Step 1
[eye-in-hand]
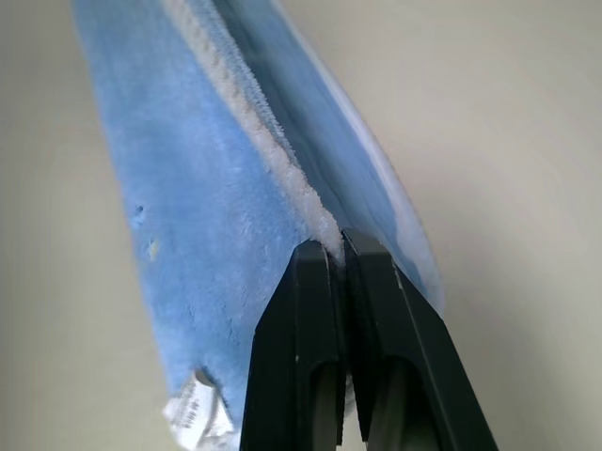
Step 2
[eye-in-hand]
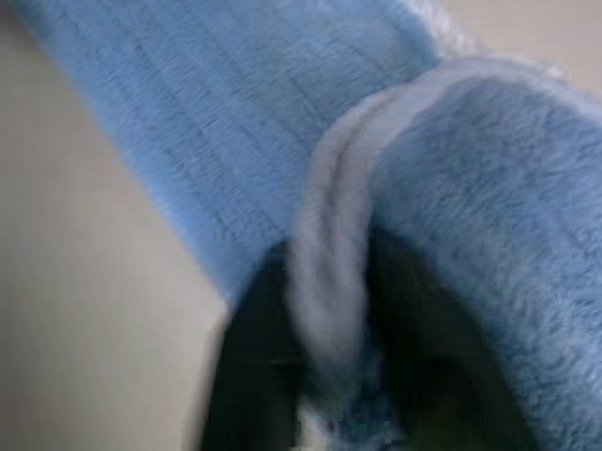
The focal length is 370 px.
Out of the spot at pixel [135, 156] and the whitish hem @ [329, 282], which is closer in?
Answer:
Should be the whitish hem @ [329, 282].
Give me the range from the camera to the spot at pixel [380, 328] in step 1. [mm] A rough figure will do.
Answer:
Approximately 61 millimetres.
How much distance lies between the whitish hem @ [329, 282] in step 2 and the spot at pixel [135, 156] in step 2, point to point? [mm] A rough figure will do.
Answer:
About 73 millimetres, straight-line.
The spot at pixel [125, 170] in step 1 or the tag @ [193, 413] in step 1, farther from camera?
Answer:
The spot at pixel [125, 170] in step 1 is the more distant one.
